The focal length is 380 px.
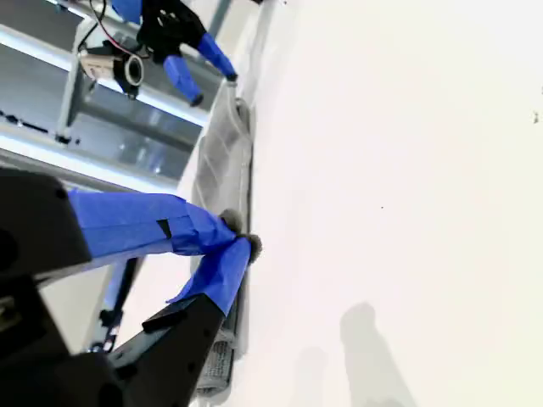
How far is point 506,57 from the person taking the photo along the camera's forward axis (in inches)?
4.73

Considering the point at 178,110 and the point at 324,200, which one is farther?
the point at 178,110

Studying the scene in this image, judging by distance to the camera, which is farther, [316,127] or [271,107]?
[271,107]

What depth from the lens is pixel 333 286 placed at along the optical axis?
16.5 centimetres

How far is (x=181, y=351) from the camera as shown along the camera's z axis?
85 millimetres

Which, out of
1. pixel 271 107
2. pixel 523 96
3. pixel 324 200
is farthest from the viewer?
pixel 271 107

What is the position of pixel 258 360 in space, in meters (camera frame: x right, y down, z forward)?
(-0.009, 0.083, 0.203)

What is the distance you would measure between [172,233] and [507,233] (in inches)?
3.46

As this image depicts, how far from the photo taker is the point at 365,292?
5.73 inches

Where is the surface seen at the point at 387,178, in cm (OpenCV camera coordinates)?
(4.5, -1.0, 15.5)

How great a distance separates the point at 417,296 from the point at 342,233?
53 mm

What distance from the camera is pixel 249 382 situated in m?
0.204

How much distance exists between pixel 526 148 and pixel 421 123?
47mm

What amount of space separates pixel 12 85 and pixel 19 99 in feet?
0.274

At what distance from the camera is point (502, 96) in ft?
0.384

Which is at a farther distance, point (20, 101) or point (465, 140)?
point (20, 101)

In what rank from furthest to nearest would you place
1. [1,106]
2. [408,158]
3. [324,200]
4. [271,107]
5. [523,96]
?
[1,106], [271,107], [324,200], [408,158], [523,96]

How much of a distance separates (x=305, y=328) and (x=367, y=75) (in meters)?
0.128

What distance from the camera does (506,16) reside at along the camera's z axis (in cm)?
12.5

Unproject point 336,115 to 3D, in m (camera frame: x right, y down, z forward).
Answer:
(0.034, -0.049, 0.214)

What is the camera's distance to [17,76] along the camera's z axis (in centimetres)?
215.5

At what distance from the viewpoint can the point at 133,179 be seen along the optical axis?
7.691 ft

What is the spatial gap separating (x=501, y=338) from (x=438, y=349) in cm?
1.9
